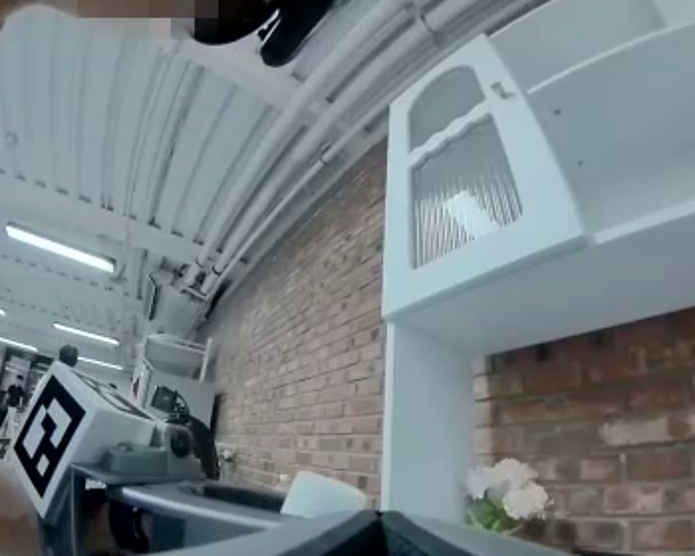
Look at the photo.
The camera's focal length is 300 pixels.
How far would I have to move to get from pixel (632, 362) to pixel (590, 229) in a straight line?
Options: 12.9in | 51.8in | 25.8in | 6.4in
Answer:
12.9in
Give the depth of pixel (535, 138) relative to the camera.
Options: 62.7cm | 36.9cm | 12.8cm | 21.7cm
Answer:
36.9cm
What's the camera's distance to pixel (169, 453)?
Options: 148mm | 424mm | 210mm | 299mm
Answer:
148mm
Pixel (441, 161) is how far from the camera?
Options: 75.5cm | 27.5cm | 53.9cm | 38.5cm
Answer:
53.9cm
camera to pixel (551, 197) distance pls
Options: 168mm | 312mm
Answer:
312mm
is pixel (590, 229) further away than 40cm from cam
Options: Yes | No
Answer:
No
